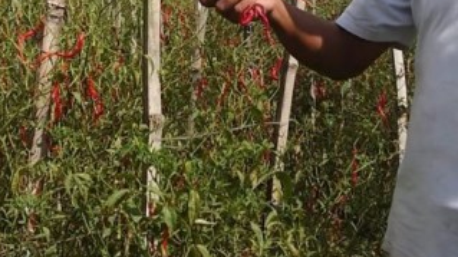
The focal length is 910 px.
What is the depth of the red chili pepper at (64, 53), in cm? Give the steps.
Endpoints: (41, 60), (86, 37)
Real size ~ 13.4 cm
Size in pixels = sqrt((86 - 41)**2 + (60 - 37)**2) = 51 px
Distance from the camera = focal length * real size / size in pixels = 910 * 13.4 / 51 = 239.1 cm
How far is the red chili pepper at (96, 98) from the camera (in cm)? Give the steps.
Endpoints: (89, 75), (99, 118)
Real size ~ 12.1 cm
Size in pixels = sqrt((99 - 89)**2 + (118 - 75)**2) = 44 px
Distance from the camera = focal length * real size / size in pixels = 910 * 12.1 / 44 = 250.2 cm
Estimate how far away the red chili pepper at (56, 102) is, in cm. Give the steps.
Endpoints: (56, 82), (56, 122)
Real size ~ 10.6 cm
Size in pixels = 122 - 82 = 40 px
Distance from the camera = focal length * real size / size in pixels = 910 * 10.6 / 40 = 241.2 cm
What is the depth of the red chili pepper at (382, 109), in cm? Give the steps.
Endpoints: (382, 90), (382, 122)
Real size ~ 12.3 cm
Size in pixels = 122 - 90 = 32 px
Distance from the camera = focal length * real size / size in pixels = 910 * 12.3 / 32 = 349.8 cm
